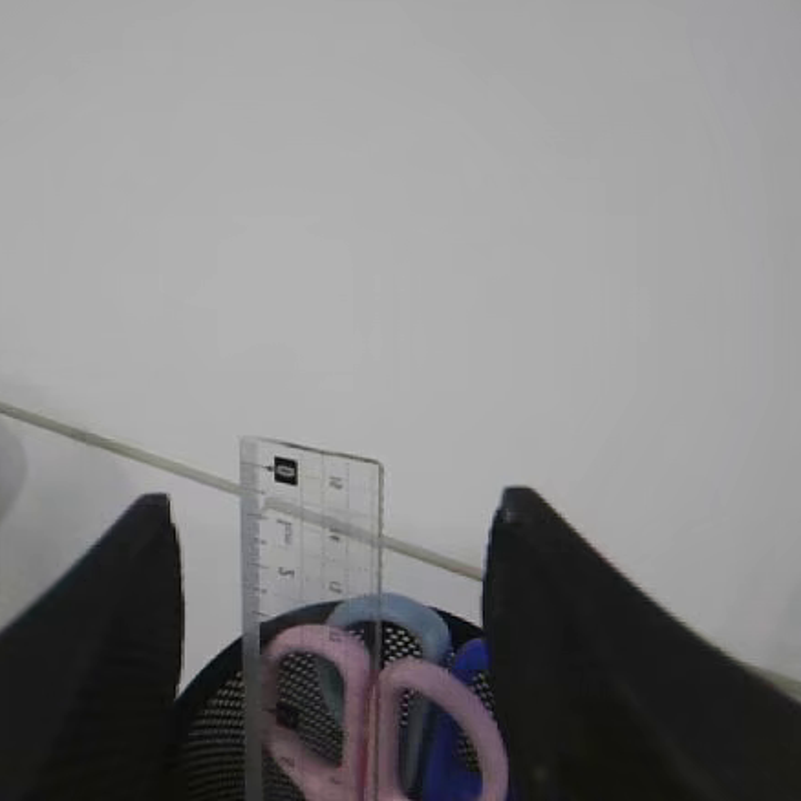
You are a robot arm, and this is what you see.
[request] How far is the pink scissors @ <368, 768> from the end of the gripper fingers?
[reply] ~2.8 inches.
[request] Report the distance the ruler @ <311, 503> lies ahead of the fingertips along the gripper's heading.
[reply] ~1.4 inches.
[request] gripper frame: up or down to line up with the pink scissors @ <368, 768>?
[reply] Down.
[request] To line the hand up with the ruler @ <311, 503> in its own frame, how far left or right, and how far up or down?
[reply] 0.1 inches left; 0.9 inches down.
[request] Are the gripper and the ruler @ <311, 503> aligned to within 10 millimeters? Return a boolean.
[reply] False
